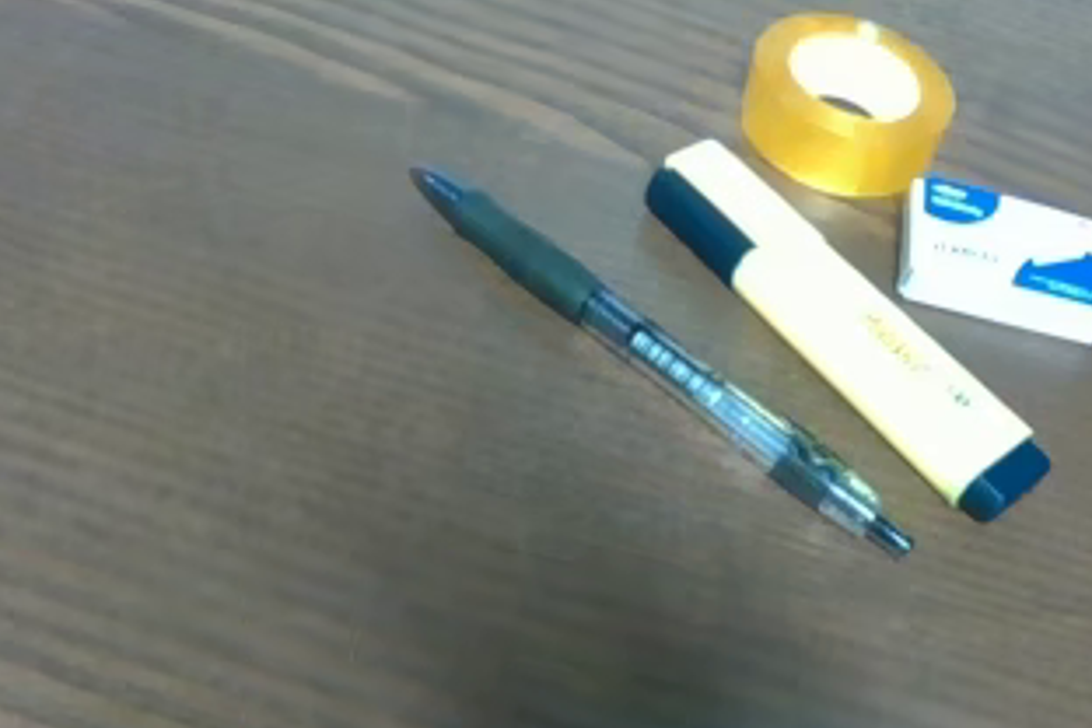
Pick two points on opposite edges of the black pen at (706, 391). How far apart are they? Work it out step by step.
Physical size ≈ 14.4 cm
Edge pixels: (419, 169), (909, 548)
Size in pixels = √((909 − 419)² + (548 − 169)²) = 619 px
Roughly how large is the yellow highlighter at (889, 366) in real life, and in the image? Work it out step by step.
Physical size ≈ 11.6 cm
Edge pixels: (671, 154), (1022, 496)
Size in pixels = √((1022 − 671)² + (496 − 154)²) = 490 px
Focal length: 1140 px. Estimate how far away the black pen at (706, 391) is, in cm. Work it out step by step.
Distance from the camera = focal length × physical size ÷ size in pixels = 1140 × 14.4 ÷ 619 = 26.5 cm
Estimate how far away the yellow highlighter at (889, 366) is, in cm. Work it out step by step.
Distance from the camera = focal length × physical size ÷ size in pixels = 1140 × 11.6 ÷ 490 = 27.0 cm
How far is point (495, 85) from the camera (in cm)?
29.7
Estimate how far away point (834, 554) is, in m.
0.239
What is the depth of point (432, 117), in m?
0.286
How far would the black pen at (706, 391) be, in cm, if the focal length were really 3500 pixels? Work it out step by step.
Distance from the camera = focal length × physical size ÷ size in pixels = 3500 × 14.4 ÷ 619 = 81.4 cm
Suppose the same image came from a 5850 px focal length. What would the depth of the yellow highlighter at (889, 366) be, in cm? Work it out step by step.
Distance from the camera = focal length × physical size ÷ size in pixels = 5850 × 11.6 ÷ 490 = 138.5 cm
